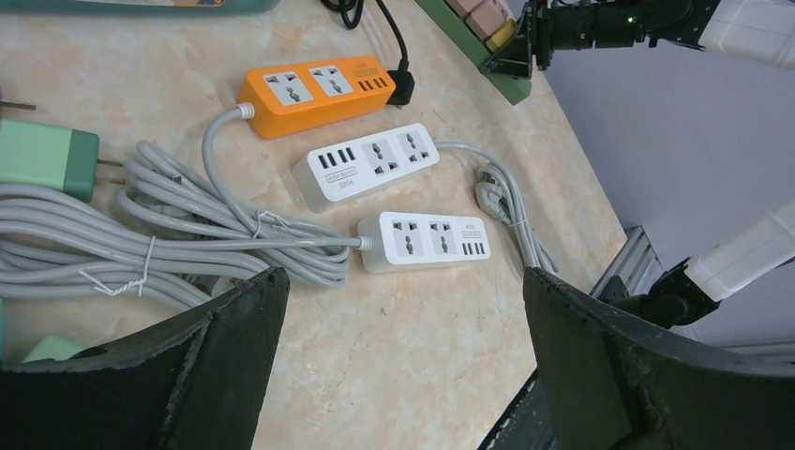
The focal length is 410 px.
would moving the gripper left put more distance between it and the orange power strip at pixel 305,96? Format: JSON
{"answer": false}
Using the wrist camera's axes, express the position of the black plug at pixel 401,77 relative to the orange power strip at pixel 305,96 as left/right, up/down and forward/back distances. Use cm. Positive means right and up and forward. Format: JSON
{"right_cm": 8.3, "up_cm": 5.3, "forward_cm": 10.1}
What's the horizontal direction, as seen in this image, that the white power strip at pixel 343,169 should be moved to line up with the gripper? Format: JSON
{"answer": "right"}
To bring the white power strip at pixel 343,169 over to the black plug at pixel 401,77, does the robot need to move it down or up in the image? Format: JSON
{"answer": "up"}
